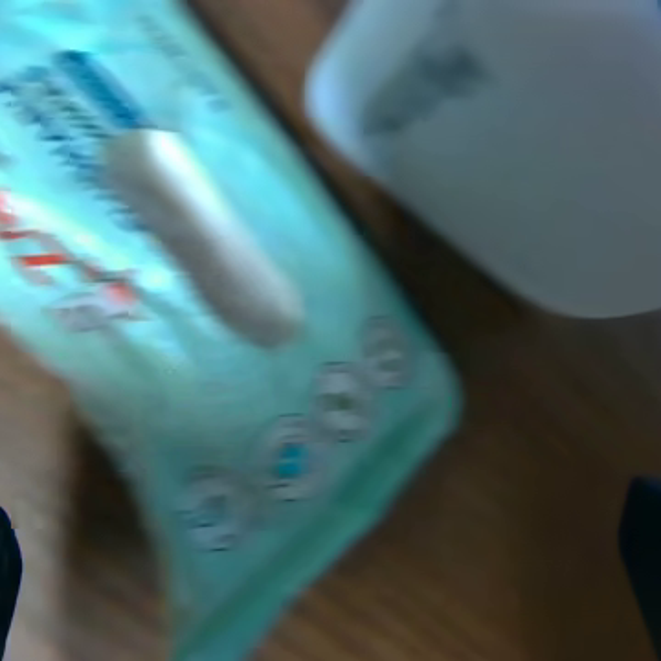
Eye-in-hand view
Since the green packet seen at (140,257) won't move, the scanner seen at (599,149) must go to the left in the image to meet it.
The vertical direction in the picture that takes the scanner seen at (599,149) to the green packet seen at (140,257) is down.
